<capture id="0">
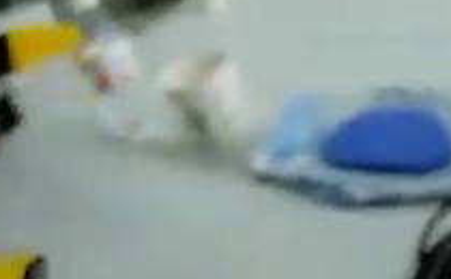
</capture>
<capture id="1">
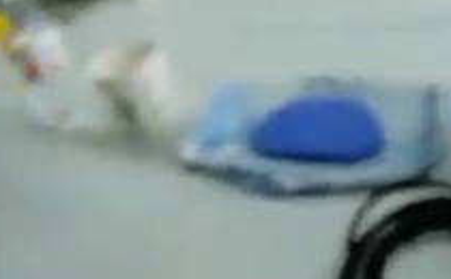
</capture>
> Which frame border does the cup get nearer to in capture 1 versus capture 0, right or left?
left
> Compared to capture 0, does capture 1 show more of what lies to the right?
yes
